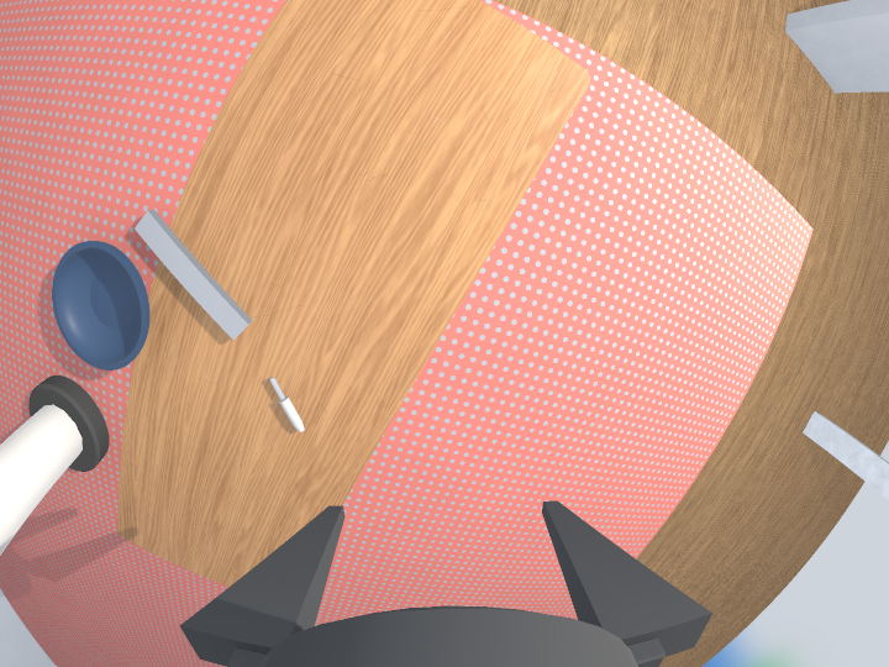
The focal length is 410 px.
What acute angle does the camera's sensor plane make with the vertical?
69 deg.
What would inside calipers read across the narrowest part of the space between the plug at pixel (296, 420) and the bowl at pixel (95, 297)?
3.7 inches.
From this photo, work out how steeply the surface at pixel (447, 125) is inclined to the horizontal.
0 deg.
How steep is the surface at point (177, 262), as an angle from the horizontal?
0 deg.
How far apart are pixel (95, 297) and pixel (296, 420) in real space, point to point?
7.2 inches.
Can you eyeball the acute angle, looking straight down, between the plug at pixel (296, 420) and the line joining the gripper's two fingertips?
72 deg.
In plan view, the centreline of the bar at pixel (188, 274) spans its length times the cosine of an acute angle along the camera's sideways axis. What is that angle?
51 deg.
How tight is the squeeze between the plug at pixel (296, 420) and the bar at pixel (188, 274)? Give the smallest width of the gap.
1.5 inches.
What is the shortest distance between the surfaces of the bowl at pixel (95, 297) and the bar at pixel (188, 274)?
0.6 inches.
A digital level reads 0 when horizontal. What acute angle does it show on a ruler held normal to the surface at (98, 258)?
57 deg.
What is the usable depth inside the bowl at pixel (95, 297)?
0.8 inches.
